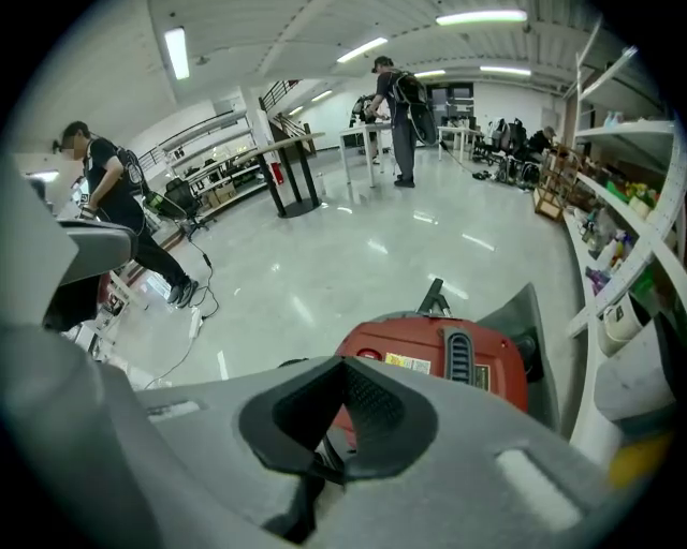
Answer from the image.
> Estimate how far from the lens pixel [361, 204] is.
About 5.2 feet.
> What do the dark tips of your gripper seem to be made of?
Black rubber or soft plastic
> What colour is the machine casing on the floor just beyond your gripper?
The machine casing is red.
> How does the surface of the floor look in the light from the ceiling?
Smooth and glossy, with bright reflections
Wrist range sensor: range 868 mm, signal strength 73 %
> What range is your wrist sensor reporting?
868 mm
